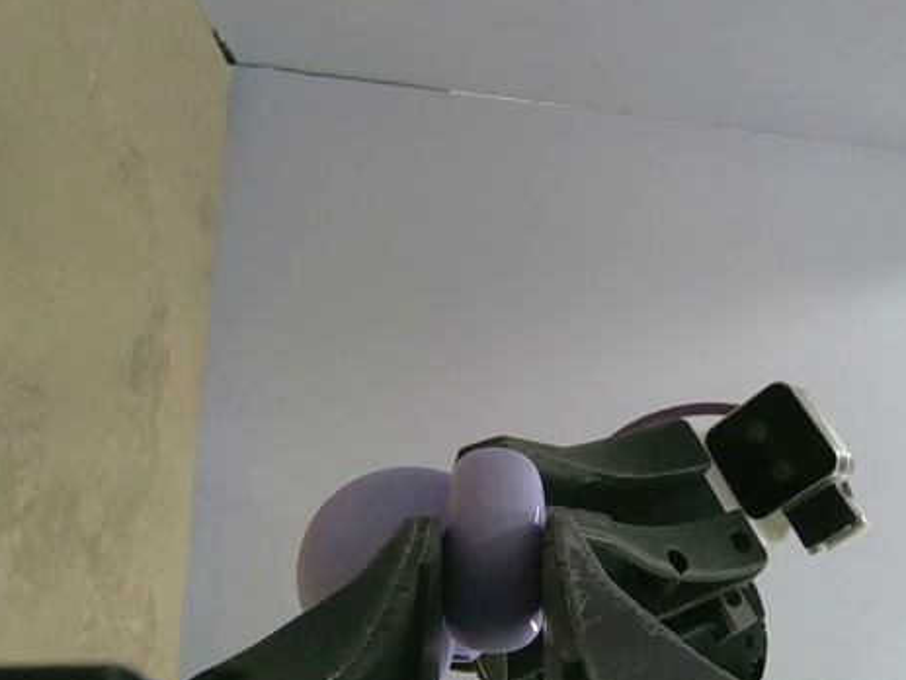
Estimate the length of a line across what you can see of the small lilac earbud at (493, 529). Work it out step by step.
Physical span ≈ 3.9 cm
Edges: (489, 651), (497, 448)
Apparent span = √((497 − 489)² + (651 − 448)²) = 203 px
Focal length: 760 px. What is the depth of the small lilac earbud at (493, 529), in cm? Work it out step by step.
Distance from the camera = focal length × physical span ÷ apparent span = 760 × 3.9 ÷ 203 = 14.6 cm
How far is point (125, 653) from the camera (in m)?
0.557
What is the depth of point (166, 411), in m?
0.614
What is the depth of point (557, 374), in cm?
80.1
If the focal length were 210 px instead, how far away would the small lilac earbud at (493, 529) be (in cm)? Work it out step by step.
Distance from the camera = focal length × physical span ÷ apparent span = 210 × 3.9 ÷ 203 = 4.0 cm
